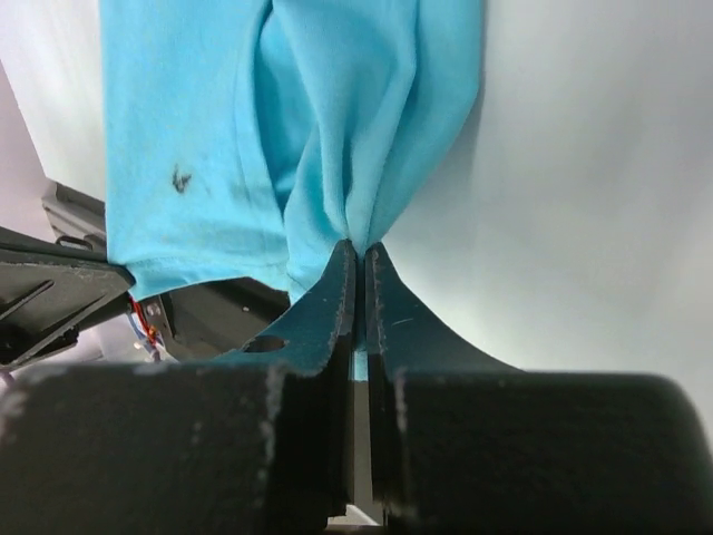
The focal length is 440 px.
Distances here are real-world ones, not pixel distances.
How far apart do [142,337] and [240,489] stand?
46.2 cm

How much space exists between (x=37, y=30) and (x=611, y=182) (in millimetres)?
537

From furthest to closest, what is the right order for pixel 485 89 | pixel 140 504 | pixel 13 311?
pixel 13 311
pixel 485 89
pixel 140 504

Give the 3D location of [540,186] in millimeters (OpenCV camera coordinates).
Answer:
(65, -20, 151)

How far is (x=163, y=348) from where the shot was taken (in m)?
0.42

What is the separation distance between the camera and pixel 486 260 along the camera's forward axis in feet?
0.56

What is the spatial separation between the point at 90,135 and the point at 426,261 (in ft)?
1.26

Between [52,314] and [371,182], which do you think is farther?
[52,314]

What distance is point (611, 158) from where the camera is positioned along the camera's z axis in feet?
0.44

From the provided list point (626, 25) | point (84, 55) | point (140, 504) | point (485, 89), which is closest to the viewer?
point (140, 504)

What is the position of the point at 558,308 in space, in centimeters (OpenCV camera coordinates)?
(7.5, 2.4, 15.6)

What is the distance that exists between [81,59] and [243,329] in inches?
11.18

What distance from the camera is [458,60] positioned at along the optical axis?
16.2 centimetres

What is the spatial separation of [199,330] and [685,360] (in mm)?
327

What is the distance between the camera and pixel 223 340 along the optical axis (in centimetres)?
33.0

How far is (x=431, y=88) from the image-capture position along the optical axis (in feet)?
0.55

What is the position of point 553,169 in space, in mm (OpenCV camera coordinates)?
(68, -25, 147)

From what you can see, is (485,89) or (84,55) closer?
(485,89)

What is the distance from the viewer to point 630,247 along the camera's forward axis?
137 mm

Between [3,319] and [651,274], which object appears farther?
[3,319]

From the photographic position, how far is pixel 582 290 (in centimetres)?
14.9

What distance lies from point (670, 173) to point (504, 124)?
5.5 centimetres

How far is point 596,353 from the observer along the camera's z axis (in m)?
0.15
